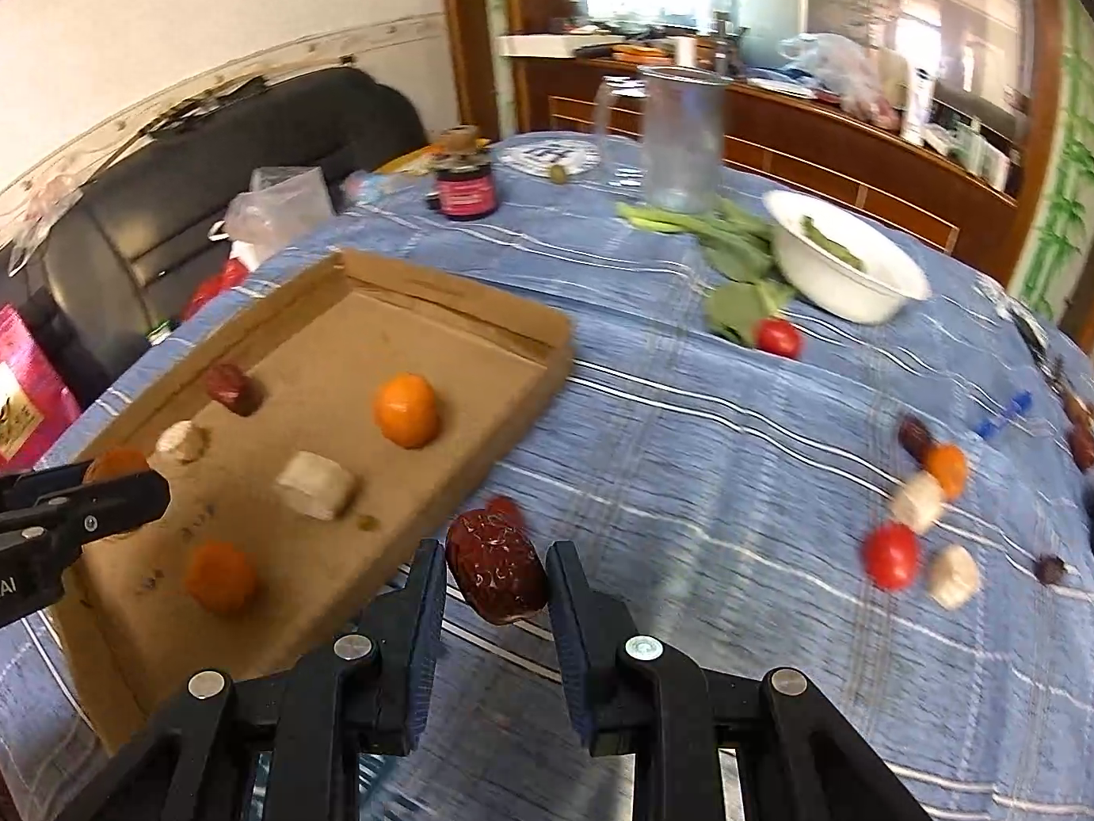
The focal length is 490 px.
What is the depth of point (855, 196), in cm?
62.2
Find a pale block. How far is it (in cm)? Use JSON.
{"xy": [316, 486], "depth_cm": 20.8}
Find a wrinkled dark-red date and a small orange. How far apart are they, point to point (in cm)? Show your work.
Wrinkled dark-red date: pixel (496, 566), depth ~ 11.5 cm
Small orange: pixel (405, 410), depth ~ 23.0 cm
Difference across the image ~ 5.9 cm
Depth difference = 23.0 - 11.5 = 11.5 cm
Total distance = sqrt(difference across the image**2 + depth difference**2) = sqrt(5.9**2 + 11.5**2) = 12.9 cm
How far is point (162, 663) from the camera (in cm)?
17.5
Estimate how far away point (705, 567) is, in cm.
19.3
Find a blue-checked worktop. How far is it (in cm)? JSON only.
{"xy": [696, 451], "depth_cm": 23.4}
